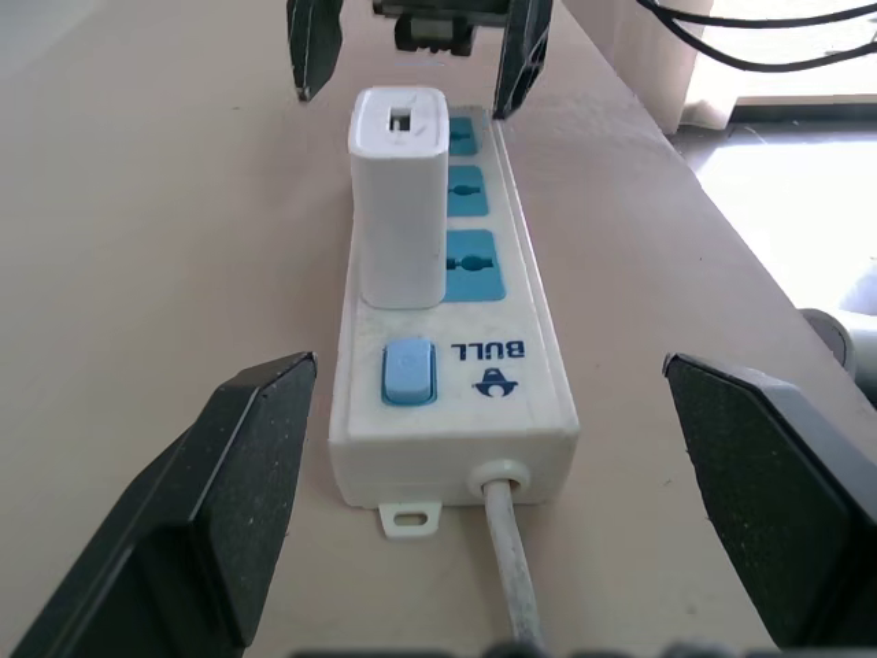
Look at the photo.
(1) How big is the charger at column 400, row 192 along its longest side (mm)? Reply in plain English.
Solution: Measured along its longest side, the charger at column 400, row 192 is about 57 mm.
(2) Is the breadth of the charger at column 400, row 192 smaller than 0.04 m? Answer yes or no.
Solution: Yes
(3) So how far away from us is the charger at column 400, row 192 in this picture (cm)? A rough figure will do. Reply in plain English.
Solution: Along the camera's viewing axis, the charger at column 400, row 192 is 12 cm out.
